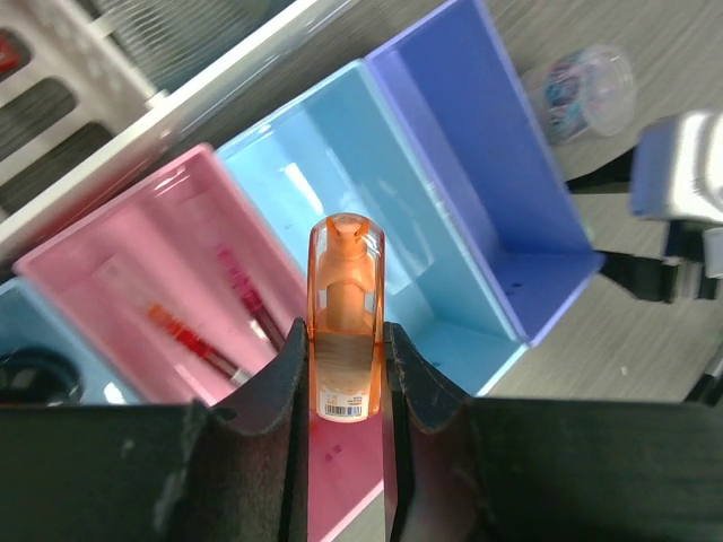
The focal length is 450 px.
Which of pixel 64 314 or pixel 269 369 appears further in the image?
pixel 64 314

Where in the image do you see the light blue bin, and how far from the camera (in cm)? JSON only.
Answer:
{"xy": [373, 192], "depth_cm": 24.9}

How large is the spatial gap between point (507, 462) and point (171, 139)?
19.4 cm

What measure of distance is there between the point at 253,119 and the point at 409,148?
93 mm

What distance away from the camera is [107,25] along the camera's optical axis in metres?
0.201

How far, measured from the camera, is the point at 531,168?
0.250 metres

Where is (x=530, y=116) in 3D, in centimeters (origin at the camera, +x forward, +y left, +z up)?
(22.9, -8.7, 8.1)

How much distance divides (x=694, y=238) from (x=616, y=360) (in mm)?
211

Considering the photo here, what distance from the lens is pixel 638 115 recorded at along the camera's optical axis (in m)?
0.371

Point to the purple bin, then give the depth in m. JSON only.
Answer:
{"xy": [497, 168], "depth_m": 0.270}

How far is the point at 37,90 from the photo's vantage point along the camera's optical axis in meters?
0.194

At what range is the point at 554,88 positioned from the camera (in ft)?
0.924

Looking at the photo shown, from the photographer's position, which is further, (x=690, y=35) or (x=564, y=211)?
(x=690, y=35)

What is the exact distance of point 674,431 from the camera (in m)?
0.033

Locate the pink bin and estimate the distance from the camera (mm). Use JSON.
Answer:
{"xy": [124, 299], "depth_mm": 214}

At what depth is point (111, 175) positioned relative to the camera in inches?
6.35

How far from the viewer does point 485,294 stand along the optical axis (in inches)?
8.91

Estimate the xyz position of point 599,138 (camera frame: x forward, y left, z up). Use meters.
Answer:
(0.289, -0.155, 0.089)

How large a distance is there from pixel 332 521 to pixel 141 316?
5.23 inches

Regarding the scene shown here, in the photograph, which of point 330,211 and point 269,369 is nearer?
point 269,369
